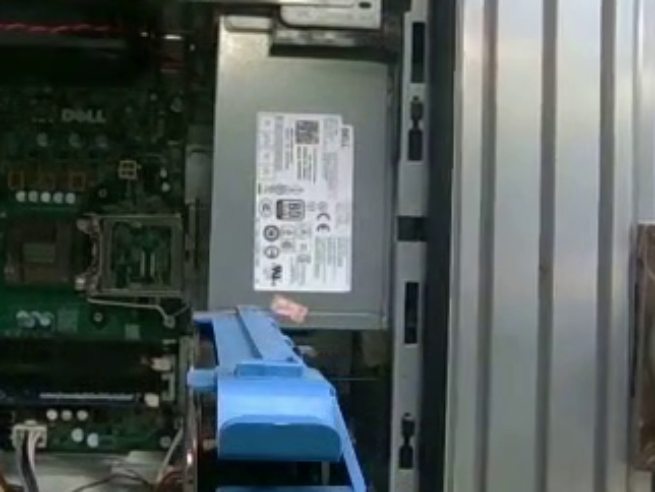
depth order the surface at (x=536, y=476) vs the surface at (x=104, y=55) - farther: the surface at (x=536, y=476)
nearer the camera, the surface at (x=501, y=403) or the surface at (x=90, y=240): the surface at (x=90, y=240)
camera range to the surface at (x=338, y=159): 14.1 inches
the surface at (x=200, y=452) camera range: 4.7 inches
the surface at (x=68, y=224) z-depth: 18.4 inches
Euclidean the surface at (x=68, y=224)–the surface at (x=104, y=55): 5.7 inches
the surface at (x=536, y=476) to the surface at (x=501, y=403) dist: 2.1 inches
